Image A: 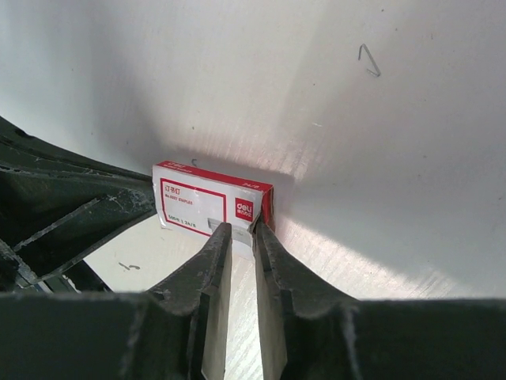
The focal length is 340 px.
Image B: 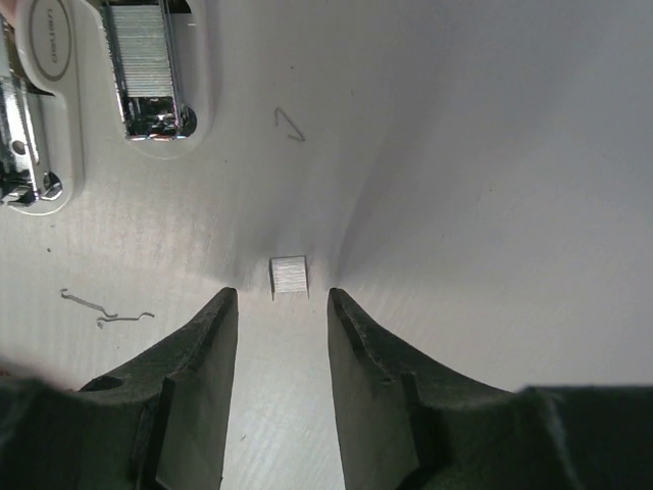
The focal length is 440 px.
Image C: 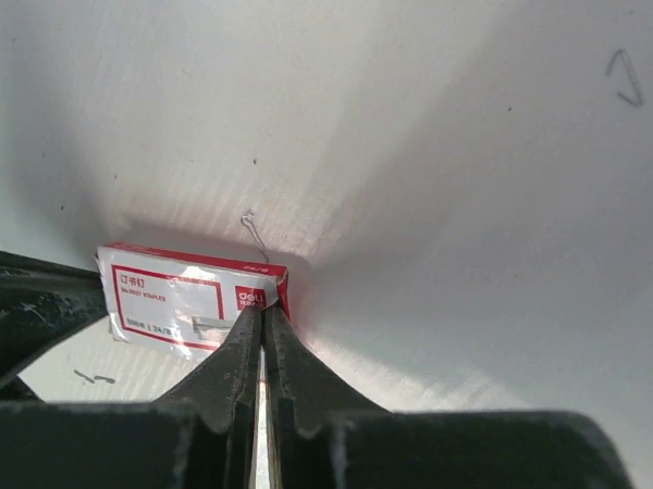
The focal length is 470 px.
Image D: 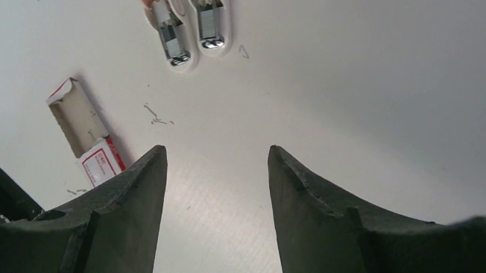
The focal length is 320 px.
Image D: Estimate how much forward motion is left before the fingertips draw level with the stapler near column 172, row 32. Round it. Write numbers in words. fourteen centimetres
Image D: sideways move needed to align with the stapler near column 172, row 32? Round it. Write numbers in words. four centimetres left
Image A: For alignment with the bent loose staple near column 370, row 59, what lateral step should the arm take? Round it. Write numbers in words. five centimetres right
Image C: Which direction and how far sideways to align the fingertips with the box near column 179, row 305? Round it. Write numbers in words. three centimetres left
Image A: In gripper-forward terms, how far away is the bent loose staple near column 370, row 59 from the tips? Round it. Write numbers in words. three centimetres
